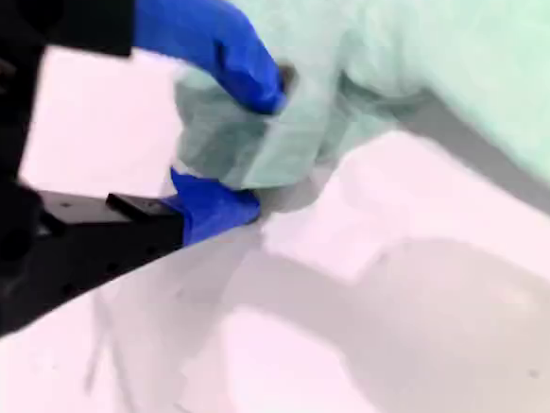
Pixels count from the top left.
Seen from the camera, point (x=411, y=239) lies at a depth of 124 mm.
The distance between the lens and point (x=368, y=200) is 133 mm.
The camera is separated from point (x=450, y=144) by 121 mm.
The distance separating point (x=368, y=200) and point (x=423, y=126) is roughly 31 mm.
As far as I can tell, point (x=336, y=177) is 140 mm from the camera.
